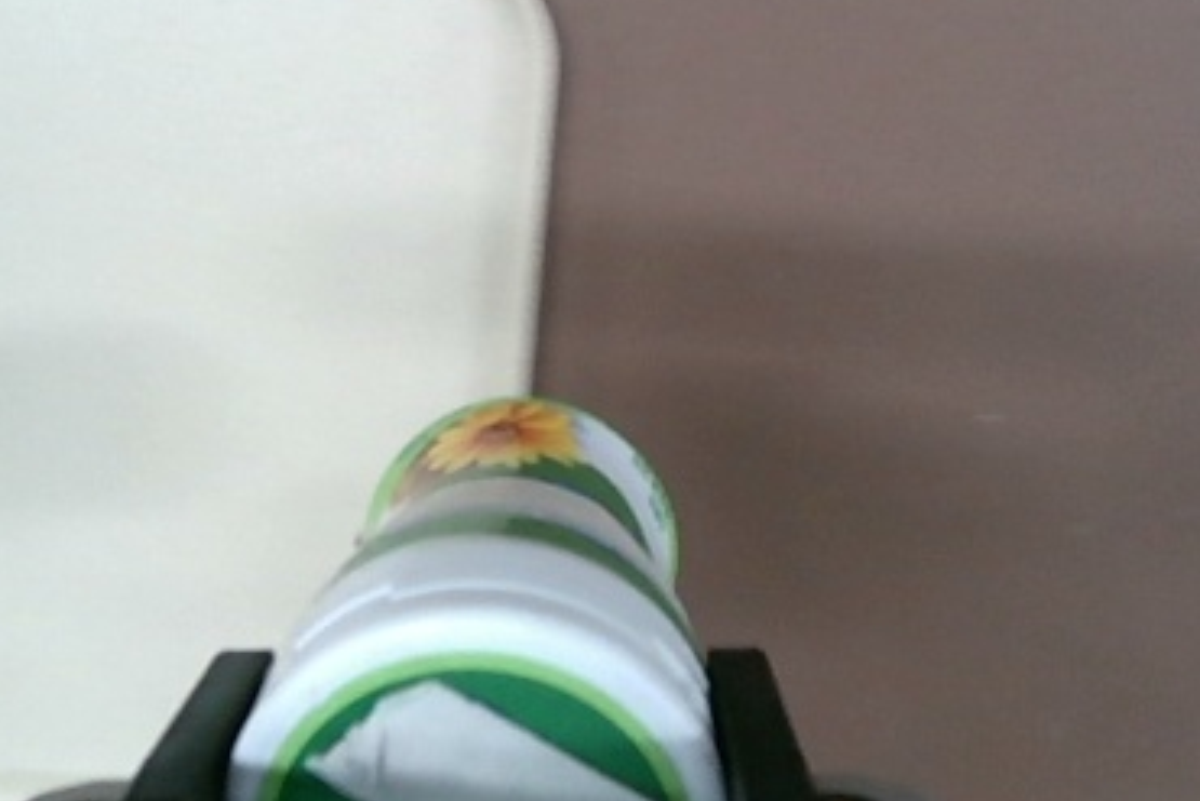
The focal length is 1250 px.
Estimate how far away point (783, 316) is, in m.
0.35
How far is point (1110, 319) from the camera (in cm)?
35.5
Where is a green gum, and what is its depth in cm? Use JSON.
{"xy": [484, 766], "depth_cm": 12.5}
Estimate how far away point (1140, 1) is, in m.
0.34
